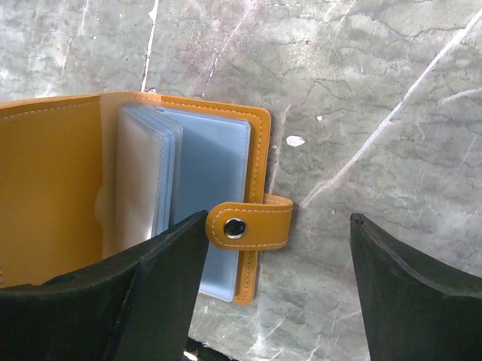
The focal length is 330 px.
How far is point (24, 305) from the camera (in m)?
0.047
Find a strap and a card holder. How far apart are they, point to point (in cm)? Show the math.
Strap: pixel (258, 219), depth ~ 14.4 cm
Card holder: pixel (45, 138), depth ~ 11.3 cm
Gap in the image plane ~ 7.9 cm
Depth gap = 14.4 - 11.3 = 3.1 cm
Straight-line distance = sqrt(gap in the image plane**2 + depth gap**2) = sqrt(7.9**2 + 3.1**2) = 8.5 cm
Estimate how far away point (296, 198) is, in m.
0.158
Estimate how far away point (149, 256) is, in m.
0.092
